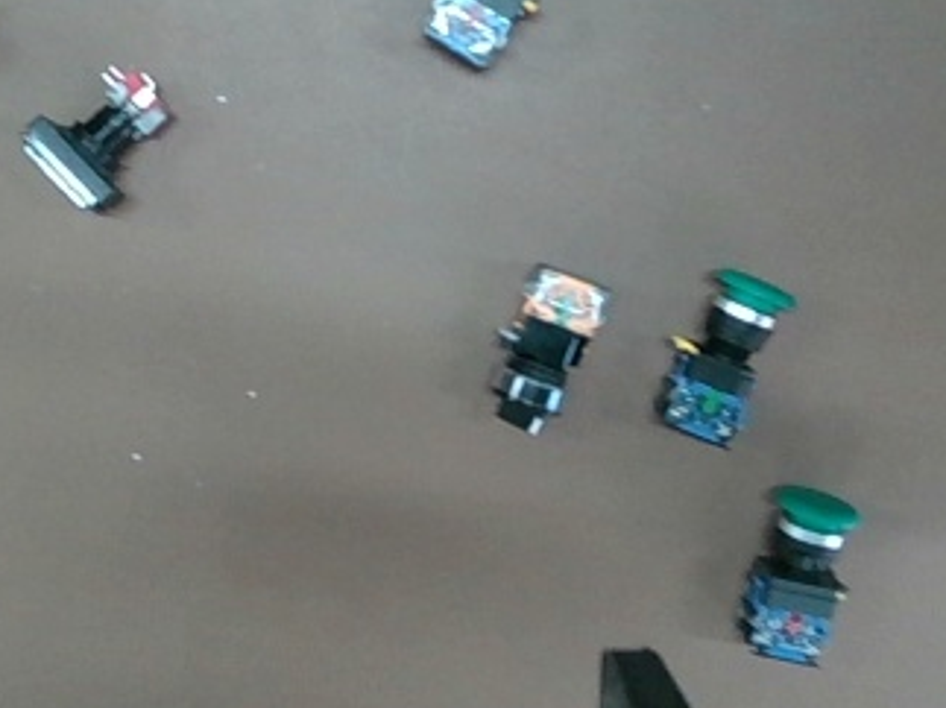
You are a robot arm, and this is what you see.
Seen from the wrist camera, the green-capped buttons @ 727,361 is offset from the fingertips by 19 centimeters right.
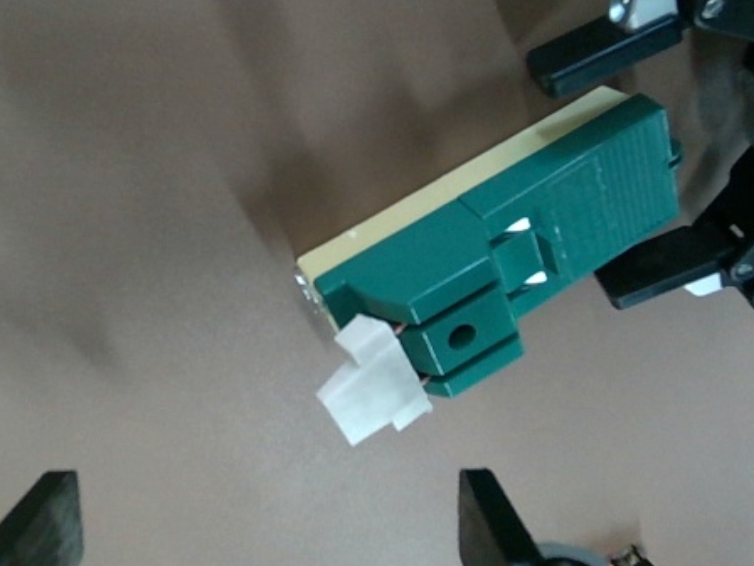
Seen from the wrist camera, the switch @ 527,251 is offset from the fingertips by 8 centimeters right.
